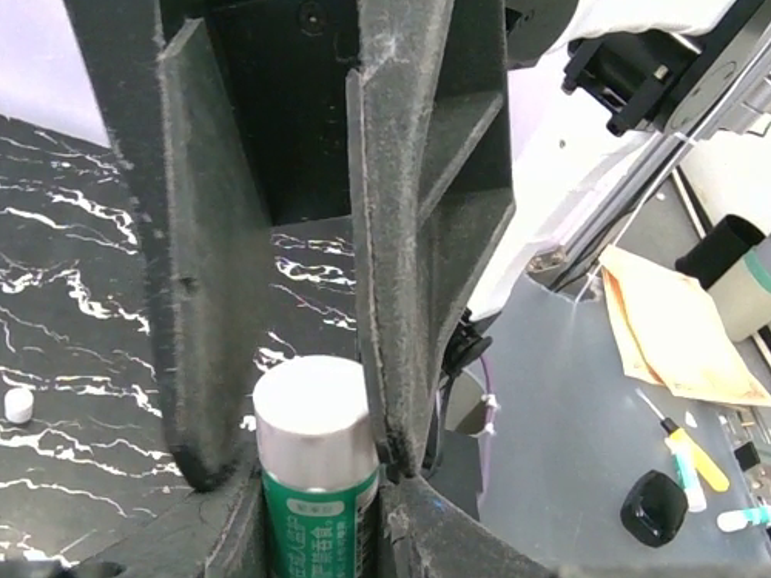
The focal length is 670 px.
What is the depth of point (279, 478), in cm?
10.2
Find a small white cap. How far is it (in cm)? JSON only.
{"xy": [17, 398], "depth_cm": 52.7}
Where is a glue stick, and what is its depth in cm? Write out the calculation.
Pixel: (307, 395)
Edges: (271, 538), (373, 529)
Size in the image = √((373 - 271)² + (538 - 529)²) = 102 px
Real size ≈ 1.7 cm
Depth = focal length × real size / size in the image = 670 × 1.7 / 102 = 11.2 cm
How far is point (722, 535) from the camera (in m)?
0.73
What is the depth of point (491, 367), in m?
0.77
